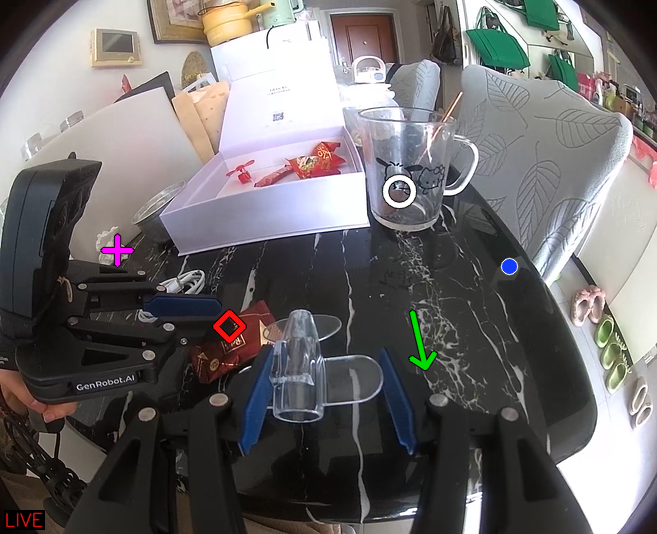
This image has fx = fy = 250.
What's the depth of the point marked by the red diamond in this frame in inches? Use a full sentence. Looking through the camera, the point marked by the red diamond is about 6.3 inches away.
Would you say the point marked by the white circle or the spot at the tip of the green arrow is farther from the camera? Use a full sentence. Given the point marked by the white circle and the spot at the tip of the green arrow, the farther one from the lens is the point marked by the white circle.
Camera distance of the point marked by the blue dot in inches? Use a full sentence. From where the picture was taken, the point marked by the blue dot is about 7.3 inches away.
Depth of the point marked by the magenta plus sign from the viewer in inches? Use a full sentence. From the viewpoint of this photo, the point marked by the magenta plus sign is 11.1 inches away.
